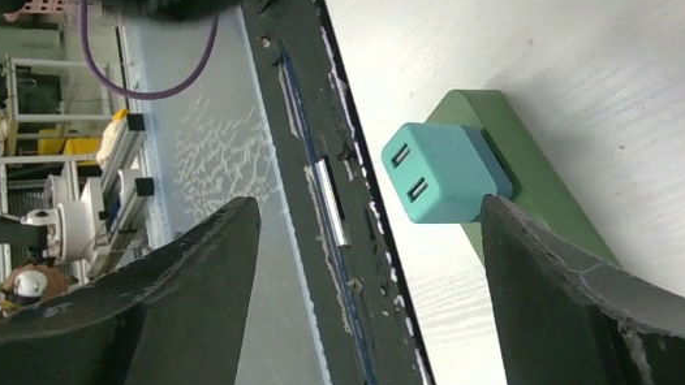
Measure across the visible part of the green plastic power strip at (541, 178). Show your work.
Real size ≈ 9.4 cm
Endpoints: (449, 93), (597, 230)
Size in pixels = √((597 − 449)² + (230 − 93)²) = 202 px
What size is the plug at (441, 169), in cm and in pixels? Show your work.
Real size ≈ 5.0 cm
Endpoints: (414, 124), (474, 222)
Size in pixels = √((474 − 414)² + (222 − 124)²) = 115 px
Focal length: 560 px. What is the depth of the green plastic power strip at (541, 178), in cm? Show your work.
Depth = focal length × real size / size in pixels = 560 × 9.4 / 202 = 26.1 cm
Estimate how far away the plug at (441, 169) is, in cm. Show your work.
Depth = focal length × real size / size in pixels = 560 × 5.0 / 115 = 24.3 cm
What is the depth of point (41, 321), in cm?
6.9
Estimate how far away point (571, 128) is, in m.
0.262
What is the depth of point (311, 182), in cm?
44.7
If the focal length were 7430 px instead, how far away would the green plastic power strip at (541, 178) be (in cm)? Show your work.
Depth = focal length × real size / size in pixels = 7430 × 9.4 / 202 = 345.8 cm
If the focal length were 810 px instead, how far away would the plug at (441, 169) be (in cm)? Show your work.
Depth = focal length × real size / size in pixels = 810 × 5.0 / 115 = 35.2 cm
